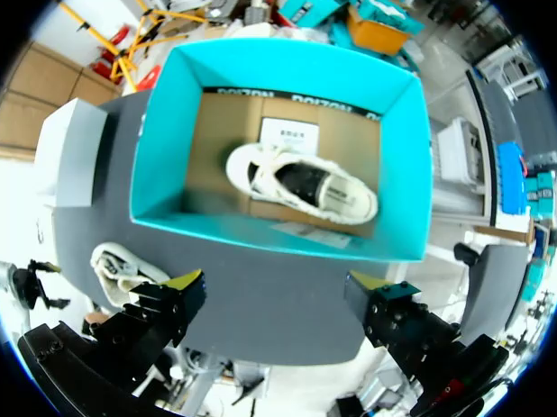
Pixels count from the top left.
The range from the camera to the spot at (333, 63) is 22.1 centimetres.
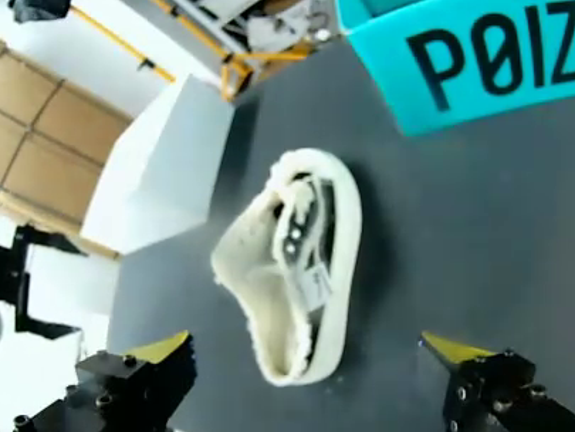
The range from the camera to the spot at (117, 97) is 156.8 centimetres.
